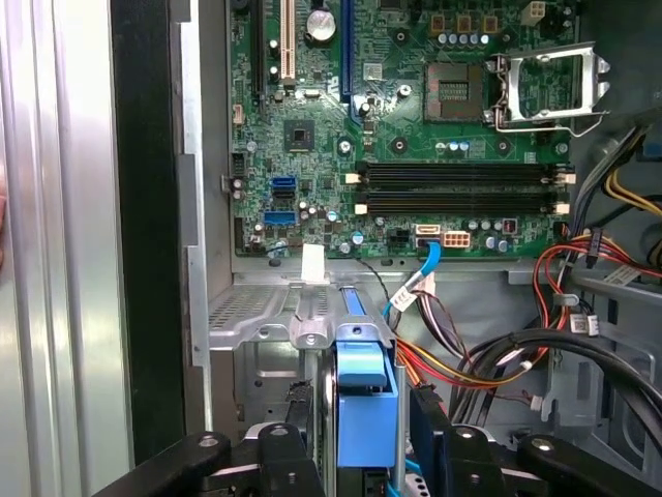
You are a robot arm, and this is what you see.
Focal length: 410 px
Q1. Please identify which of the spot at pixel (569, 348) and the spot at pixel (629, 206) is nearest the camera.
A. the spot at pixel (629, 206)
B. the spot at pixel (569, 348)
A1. B.

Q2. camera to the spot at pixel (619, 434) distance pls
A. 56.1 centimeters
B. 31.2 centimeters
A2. B.

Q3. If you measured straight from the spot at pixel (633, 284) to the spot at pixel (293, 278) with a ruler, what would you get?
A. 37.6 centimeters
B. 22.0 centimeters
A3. B.

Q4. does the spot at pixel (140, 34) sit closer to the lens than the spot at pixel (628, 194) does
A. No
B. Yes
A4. B.

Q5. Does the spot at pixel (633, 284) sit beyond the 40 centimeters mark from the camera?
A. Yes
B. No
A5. B.

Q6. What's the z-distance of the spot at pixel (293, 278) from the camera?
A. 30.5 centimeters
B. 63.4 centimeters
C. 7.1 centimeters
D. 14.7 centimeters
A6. A.

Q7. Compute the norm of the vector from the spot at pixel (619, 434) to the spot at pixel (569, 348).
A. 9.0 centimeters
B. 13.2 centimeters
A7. B.

